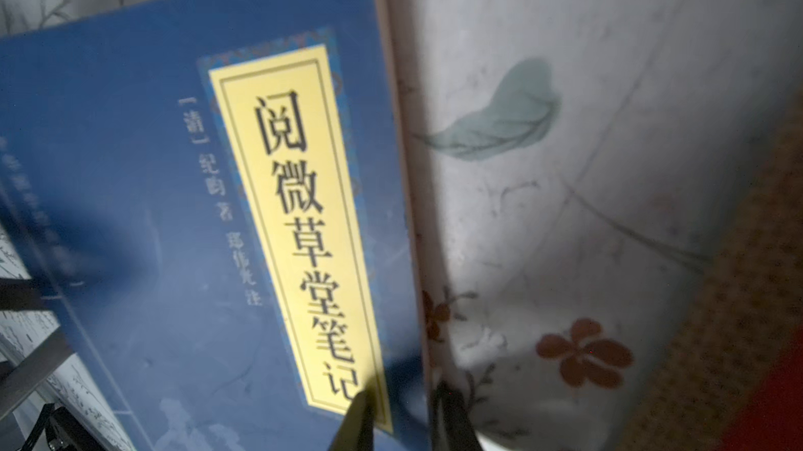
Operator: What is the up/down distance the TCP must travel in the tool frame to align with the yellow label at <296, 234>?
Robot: up: 0.046 m
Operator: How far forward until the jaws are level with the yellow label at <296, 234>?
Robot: 0.011 m
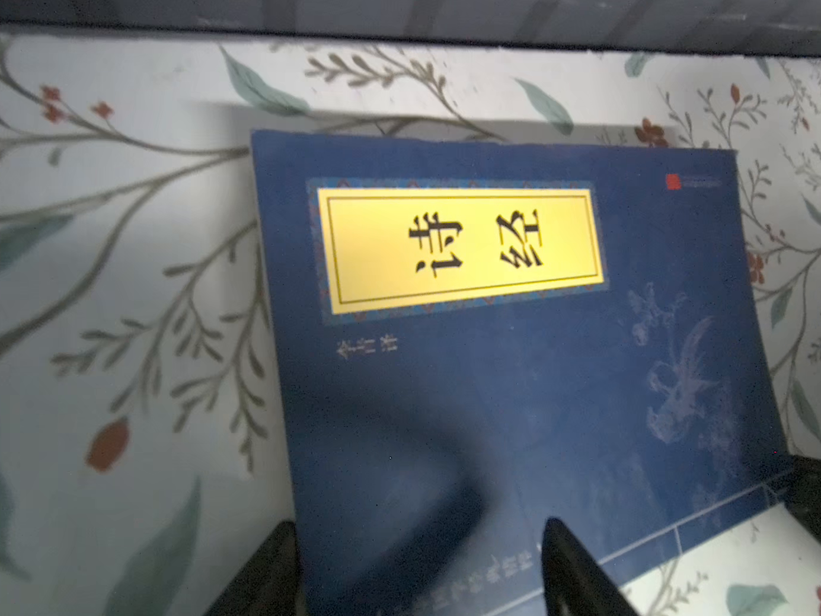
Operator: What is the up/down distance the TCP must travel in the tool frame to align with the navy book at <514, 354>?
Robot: up: 0.026 m
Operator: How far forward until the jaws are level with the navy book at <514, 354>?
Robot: 0.037 m
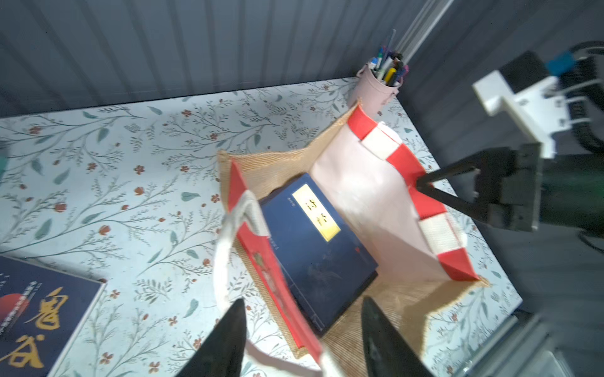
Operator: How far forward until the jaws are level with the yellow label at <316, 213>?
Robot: 0.225 m
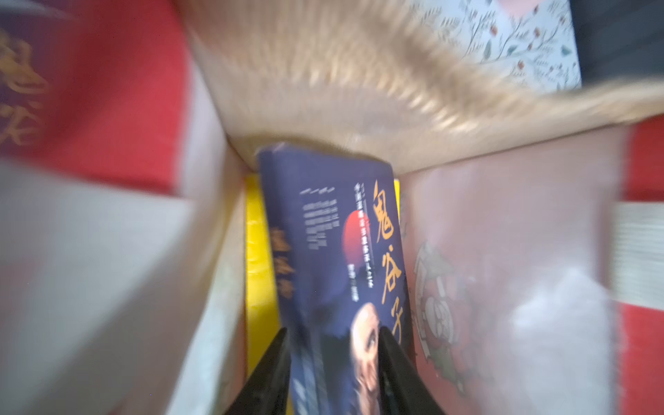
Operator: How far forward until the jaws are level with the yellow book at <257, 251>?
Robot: 0.073 m
